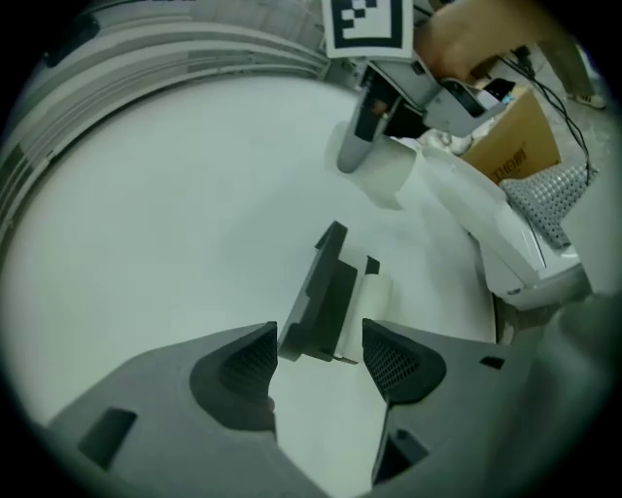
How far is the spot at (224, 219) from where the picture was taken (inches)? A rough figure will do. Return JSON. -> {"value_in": 9}
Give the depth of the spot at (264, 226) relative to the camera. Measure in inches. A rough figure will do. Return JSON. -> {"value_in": 10}
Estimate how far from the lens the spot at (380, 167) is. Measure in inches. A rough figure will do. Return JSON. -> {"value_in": 6}
